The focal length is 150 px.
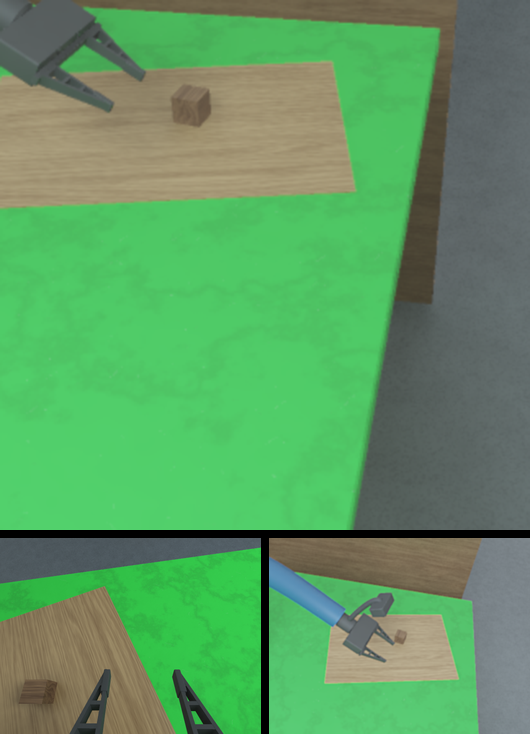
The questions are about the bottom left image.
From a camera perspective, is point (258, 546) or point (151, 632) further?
point (258, 546)

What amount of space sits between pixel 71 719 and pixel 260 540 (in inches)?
77.23

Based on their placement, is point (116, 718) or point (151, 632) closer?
point (116, 718)

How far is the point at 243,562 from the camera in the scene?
1.120 feet

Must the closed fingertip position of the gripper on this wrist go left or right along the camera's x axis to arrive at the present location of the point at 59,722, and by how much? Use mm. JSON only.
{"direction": "left", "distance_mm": 112}

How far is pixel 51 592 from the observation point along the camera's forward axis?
12.25 inches

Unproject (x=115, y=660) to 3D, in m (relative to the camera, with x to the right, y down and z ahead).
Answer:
(-0.026, 0.041, 0.250)

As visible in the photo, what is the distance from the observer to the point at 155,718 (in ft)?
0.703

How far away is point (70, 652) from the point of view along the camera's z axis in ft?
0.842

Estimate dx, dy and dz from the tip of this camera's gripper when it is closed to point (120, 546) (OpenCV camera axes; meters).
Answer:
(-0.100, -0.839, 1.204)

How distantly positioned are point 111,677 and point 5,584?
0.310 meters

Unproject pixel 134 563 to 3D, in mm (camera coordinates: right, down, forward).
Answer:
(36, -607, 1250)

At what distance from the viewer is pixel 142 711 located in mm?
218

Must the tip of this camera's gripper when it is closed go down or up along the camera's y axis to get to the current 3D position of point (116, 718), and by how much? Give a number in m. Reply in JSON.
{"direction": "down", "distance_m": 0.085}

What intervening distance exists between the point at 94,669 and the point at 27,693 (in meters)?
0.093

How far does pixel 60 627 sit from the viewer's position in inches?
10.88

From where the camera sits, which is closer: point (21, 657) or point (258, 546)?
point (21, 657)

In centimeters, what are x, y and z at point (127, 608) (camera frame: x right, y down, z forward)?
(-0.6, -5.4, 29.3)

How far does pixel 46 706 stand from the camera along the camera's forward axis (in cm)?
22.2

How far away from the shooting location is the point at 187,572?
33.1 cm

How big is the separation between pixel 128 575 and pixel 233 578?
0.227 metres

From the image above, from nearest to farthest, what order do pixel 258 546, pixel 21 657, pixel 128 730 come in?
pixel 128 730, pixel 21 657, pixel 258 546

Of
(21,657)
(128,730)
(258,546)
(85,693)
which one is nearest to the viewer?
(128,730)

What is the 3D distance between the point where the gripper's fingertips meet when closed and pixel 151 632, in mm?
144

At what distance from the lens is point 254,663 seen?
24.6cm

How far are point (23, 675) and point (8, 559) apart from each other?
1552 mm
